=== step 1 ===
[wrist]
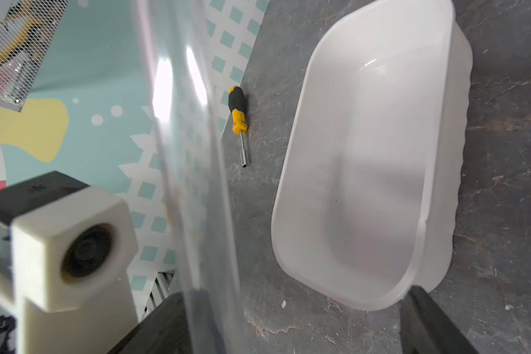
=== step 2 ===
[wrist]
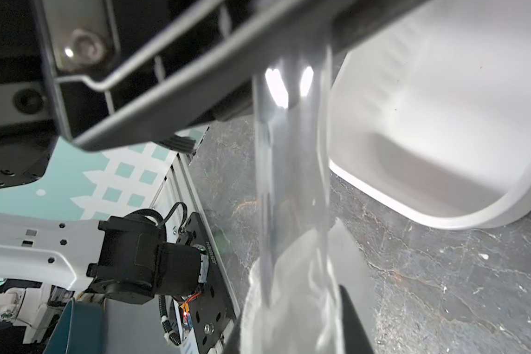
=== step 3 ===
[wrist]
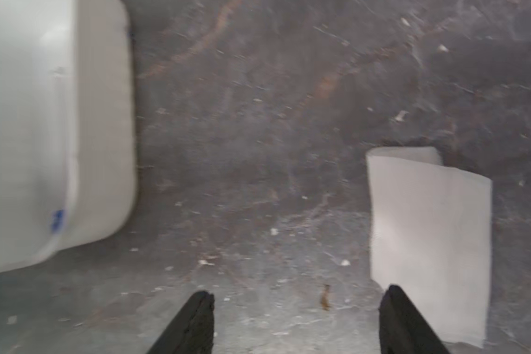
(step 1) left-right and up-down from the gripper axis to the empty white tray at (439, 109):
Right by 98 millimetres and up by 10 millimetres
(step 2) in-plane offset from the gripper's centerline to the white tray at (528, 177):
Right by 114 millimetres and up by 4 millimetres
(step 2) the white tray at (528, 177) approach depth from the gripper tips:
66 millimetres
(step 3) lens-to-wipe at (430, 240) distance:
184 millimetres
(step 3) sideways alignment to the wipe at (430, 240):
Right by 81 millimetres
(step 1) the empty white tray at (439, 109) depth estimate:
212 millimetres
